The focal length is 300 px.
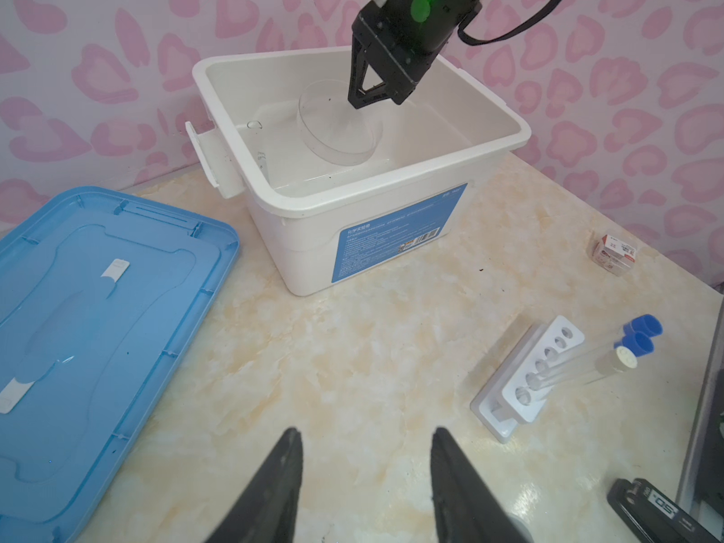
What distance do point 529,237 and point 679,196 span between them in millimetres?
296

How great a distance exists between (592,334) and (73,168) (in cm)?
73.4

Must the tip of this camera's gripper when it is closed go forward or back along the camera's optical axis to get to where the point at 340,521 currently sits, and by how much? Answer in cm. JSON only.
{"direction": "forward", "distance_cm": 17.5}

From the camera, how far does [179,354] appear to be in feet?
1.022

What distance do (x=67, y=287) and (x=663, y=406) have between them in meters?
0.722

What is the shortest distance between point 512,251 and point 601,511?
0.314 m

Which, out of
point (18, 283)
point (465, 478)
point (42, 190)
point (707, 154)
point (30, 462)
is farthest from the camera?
point (707, 154)

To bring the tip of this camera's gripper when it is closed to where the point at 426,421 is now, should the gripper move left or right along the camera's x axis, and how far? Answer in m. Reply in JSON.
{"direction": "right", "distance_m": 0.070}

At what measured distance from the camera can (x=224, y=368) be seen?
0.325 metres

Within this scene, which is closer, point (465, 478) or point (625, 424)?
point (465, 478)

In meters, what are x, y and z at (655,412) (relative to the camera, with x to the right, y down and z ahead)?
(0.364, 0.163, 0.374)

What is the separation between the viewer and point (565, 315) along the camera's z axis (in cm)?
43.4

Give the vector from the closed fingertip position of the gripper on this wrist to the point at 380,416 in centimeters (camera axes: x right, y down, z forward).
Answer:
(2.0, 9.3, 22.8)

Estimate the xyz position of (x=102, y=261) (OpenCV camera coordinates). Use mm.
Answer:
(-309, -11, 363)

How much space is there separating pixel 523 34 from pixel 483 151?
1.542 ft

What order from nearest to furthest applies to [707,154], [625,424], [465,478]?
1. [465,478]
2. [625,424]
3. [707,154]

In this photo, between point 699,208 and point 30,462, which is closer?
point 30,462

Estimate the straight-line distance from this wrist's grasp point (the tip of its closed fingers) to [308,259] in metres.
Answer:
0.233

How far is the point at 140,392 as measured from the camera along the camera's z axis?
0.964 feet

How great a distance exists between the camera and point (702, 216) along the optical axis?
20.97 inches

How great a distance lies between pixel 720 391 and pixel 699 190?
32.4cm

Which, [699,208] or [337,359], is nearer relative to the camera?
[337,359]

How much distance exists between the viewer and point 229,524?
2.37 inches

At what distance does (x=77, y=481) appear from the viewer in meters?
0.253

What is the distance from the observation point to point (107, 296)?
34.1 cm

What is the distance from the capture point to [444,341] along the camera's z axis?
381 mm

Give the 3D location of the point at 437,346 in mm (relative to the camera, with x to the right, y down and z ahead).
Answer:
(93, 87, 376)
